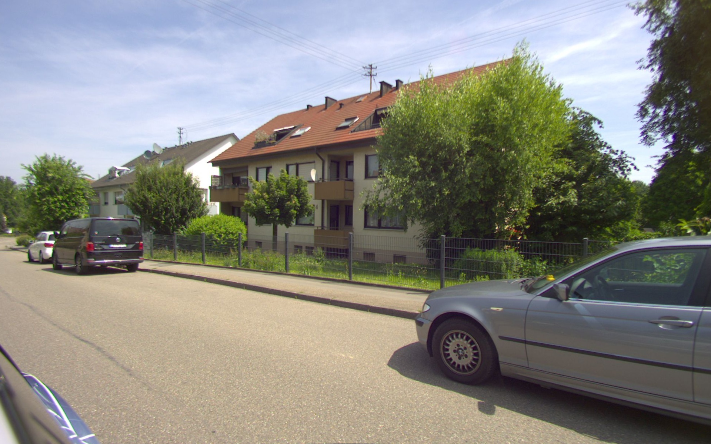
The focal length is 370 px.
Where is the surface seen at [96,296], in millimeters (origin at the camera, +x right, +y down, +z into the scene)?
(-5720, 1665, 8344)

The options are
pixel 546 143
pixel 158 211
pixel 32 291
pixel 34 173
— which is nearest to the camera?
pixel 32 291

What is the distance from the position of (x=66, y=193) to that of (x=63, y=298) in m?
36.4

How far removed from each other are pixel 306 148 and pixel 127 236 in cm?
1126

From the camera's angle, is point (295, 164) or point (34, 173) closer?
point (295, 164)

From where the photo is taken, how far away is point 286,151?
23218 mm

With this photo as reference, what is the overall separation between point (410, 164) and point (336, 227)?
36.9 feet

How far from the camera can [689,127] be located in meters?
11.4

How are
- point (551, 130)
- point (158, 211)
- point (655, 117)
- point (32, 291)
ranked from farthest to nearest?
point (158, 211) → point (655, 117) → point (551, 130) → point (32, 291)

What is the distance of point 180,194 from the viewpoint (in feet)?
74.8

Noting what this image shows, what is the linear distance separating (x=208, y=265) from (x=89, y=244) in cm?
380

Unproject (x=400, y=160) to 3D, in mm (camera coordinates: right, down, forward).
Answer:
(1607, -1889, 11879)

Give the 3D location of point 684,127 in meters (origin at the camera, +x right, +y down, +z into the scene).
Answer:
(10.18, -2.76, 11.24)

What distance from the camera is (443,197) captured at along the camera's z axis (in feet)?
37.7

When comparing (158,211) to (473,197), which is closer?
(473,197)

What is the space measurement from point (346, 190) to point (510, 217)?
9.28 metres

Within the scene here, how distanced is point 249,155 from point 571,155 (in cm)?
1974

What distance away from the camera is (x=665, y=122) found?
11.9m

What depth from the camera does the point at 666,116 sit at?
478 inches

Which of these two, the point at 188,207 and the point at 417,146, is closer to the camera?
the point at 417,146

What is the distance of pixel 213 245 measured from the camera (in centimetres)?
2049

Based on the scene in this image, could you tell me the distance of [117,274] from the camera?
13.0 metres

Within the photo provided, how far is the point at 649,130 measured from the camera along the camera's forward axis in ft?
42.9
